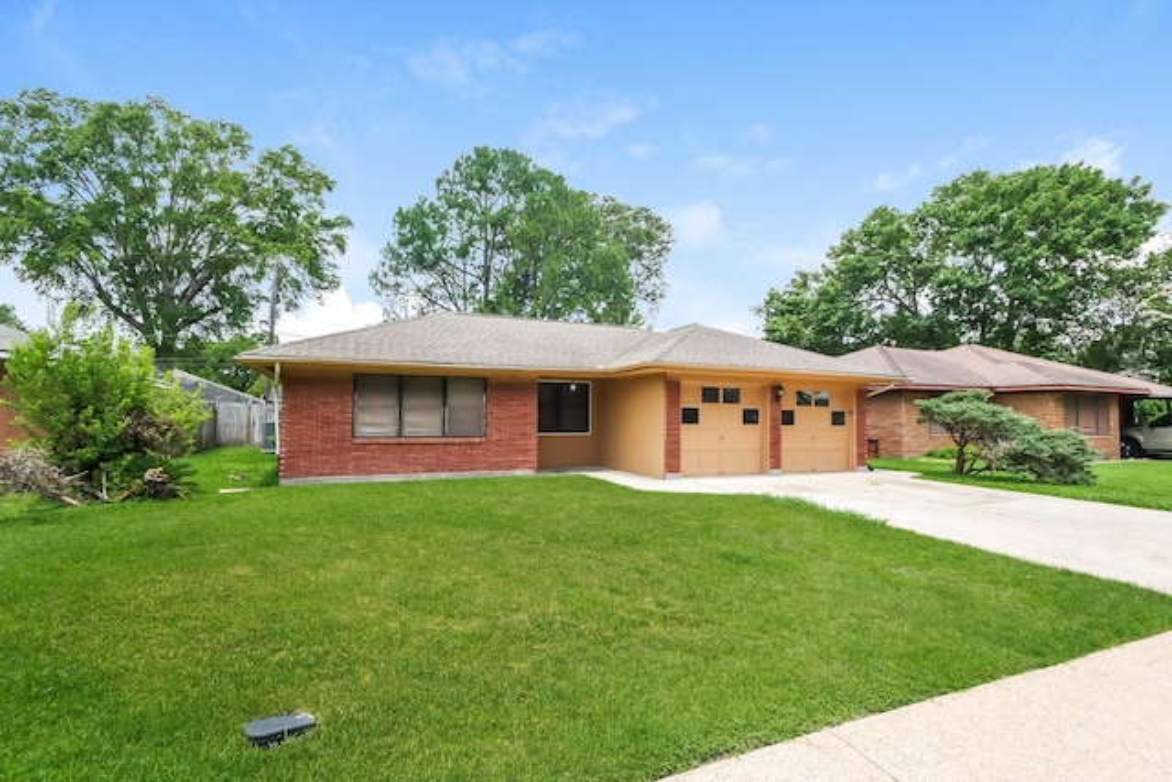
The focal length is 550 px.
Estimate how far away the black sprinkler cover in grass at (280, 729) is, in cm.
251.5
